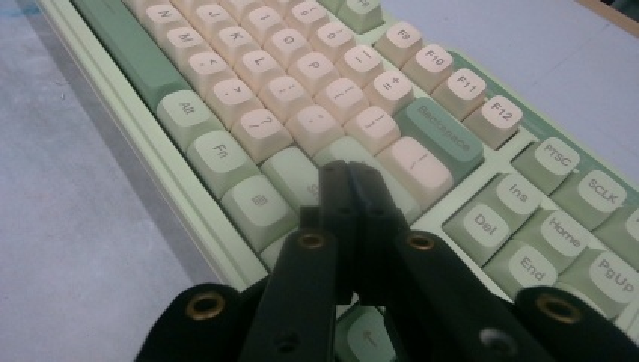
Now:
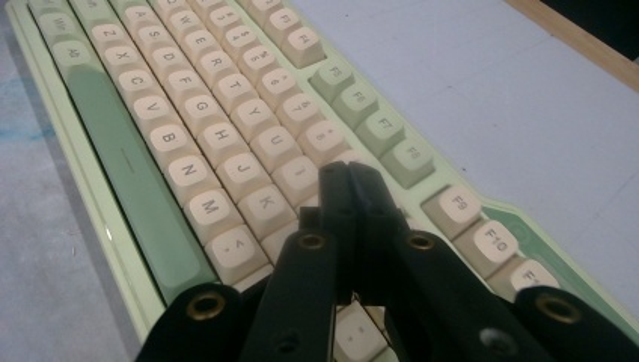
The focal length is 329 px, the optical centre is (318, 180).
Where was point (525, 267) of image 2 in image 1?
[459, 72]
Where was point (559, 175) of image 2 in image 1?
[504, 56]
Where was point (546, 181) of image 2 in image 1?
[492, 59]
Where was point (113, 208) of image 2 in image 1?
[98, 45]
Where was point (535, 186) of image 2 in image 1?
[483, 62]
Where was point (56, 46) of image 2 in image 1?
out of view
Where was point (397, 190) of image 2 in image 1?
[351, 34]
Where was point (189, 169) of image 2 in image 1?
[164, 12]
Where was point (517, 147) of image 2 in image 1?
[467, 35]
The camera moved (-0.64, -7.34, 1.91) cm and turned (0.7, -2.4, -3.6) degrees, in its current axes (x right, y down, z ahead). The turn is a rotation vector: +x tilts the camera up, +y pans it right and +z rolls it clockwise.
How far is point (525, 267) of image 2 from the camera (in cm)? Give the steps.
Same point in image 1: (459, 72)
Lens distortion: small
With the camera's turn undone = (459, 72) rotated by (-0.7, 2.4, 3.6) degrees = (482, 84)
Parallax in y = 84 − 267 = -183 px
Pixels from centre = 84 − 180 = -96 px
Depth = (focal length × move down − pixels from centre × move ahead) ÷ parallax = (329 × (-7.34) − (-96) × 1.91) ÷ (-183) = (-2414.86 − (-183.36)) ÷ (-183) = -2231.5 ÷ (-183) = 12.2 cm
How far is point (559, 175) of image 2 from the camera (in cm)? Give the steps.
Same point in image 1: (504, 56)
Lens distortion: small
With the camera's turn undone = (504, 56) rotated by (-0.7, 2.4, 3.6) degrees = (529, 70)
Parallax in y = 70 − 175 = -105 px
Pixels from centre = 70 − 180 = -110 px
Depth = (focal length × move down − pixels from centre × move ahead) ÷ parallax = (329 × (-7.34) − (-110) × 1.91) ÷ (-105) = (-2414.86 − (-210.1)) ÷ (-105) = -2204.76 ÷ (-105) = 21.0 cm
